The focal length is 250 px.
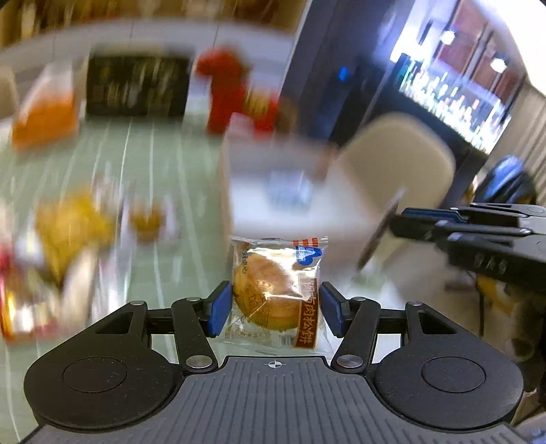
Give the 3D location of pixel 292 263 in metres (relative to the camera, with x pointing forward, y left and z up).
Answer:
(0.152, -0.012, -0.023)

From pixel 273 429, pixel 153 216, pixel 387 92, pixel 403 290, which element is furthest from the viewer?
pixel 387 92

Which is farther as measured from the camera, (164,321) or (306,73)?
(306,73)

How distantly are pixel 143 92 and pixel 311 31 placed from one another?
9.555 ft

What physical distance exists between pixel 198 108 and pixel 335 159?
362 millimetres

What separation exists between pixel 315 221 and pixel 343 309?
0.975 feet

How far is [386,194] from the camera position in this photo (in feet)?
2.523

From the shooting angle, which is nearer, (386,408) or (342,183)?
(386,408)

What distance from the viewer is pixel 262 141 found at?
15.49 inches

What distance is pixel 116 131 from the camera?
0.418 m

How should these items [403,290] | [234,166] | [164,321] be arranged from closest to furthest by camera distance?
[164,321], [234,166], [403,290]

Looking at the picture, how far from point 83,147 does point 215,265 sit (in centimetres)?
35.0

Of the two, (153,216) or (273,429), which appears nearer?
(273,429)

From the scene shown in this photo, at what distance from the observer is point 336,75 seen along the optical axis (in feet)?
6.249

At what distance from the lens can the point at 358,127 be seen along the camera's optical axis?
85.32 inches

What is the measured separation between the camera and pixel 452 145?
57.01 inches

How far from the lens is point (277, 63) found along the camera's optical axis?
1198mm

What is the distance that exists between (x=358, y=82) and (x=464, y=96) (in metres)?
0.949

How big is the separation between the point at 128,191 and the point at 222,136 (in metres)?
0.237

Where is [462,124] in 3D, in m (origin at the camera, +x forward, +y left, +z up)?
(1.365, -1.364, 0.729)

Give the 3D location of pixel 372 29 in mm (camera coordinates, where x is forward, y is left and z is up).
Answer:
(1741, -937, 1853)

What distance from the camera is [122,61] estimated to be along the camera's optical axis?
36.9 cm

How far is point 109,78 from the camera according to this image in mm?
382
